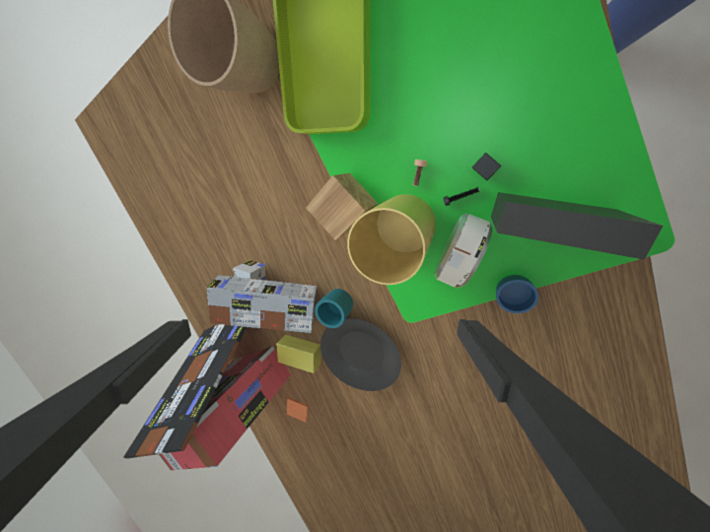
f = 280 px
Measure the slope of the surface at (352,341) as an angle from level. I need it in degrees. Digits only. 0
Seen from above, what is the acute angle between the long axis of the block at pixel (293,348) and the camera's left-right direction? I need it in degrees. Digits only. 3
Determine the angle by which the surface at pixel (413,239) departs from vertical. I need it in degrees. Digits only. 90
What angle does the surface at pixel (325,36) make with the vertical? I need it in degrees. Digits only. 90
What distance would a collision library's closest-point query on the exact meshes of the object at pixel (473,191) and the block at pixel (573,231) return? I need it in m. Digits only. 0.021
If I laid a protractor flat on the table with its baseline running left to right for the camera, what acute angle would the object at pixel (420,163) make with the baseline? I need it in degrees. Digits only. 81
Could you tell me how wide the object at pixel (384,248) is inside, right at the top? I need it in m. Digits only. 0.079
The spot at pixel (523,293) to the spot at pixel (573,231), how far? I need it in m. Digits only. 0.130
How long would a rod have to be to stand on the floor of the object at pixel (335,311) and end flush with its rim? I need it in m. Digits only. 0.035
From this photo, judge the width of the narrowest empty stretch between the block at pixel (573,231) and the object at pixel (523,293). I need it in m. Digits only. 0.065
